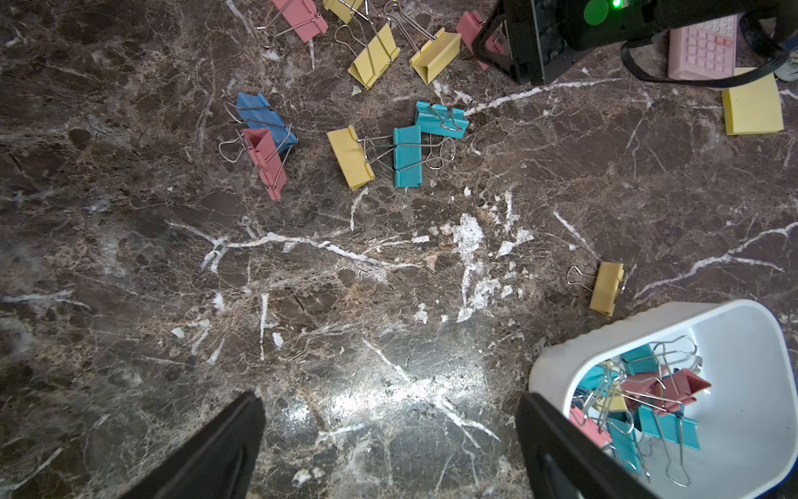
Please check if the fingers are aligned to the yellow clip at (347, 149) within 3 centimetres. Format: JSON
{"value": false}
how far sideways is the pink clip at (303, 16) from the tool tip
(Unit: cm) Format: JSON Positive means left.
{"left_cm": 7.6}
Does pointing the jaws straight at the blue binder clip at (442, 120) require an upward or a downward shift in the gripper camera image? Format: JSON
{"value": "up"}
